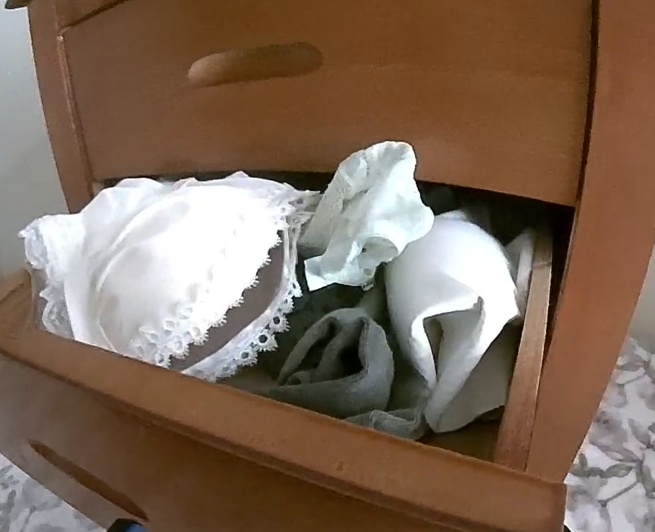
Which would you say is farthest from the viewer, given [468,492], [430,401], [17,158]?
[17,158]

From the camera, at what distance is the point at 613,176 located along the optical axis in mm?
207

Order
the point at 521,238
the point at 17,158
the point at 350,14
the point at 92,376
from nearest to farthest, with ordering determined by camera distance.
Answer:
1. the point at 92,376
2. the point at 350,14
3. the point at 521,238
4. the point at 17,158

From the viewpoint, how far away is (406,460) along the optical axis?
93mm

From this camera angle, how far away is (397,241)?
0.206 m

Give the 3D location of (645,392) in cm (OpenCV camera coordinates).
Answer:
(39.8, 13.0, 45.7)

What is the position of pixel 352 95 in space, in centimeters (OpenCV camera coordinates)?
(1.4, -10.1, 25.6)

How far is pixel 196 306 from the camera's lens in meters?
0.187

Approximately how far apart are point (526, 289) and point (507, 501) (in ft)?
0.553

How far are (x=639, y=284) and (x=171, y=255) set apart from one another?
0.800 feet

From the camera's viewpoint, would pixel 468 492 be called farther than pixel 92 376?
No

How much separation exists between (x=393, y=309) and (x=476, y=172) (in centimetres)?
9.6

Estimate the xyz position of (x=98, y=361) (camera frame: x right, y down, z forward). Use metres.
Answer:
(-0.075, 0.028, 0.135)

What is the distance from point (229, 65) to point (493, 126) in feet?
0.546

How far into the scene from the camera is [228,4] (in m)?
0.257

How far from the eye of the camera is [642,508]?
1.044ft

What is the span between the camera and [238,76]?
27.9 cm

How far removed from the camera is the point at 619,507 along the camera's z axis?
325mm

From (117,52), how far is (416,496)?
1.182ft

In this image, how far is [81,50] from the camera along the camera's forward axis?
31.5cm

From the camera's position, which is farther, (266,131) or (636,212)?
(266,131)

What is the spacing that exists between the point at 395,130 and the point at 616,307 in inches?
6.41

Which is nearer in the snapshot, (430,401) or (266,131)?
(430,401)
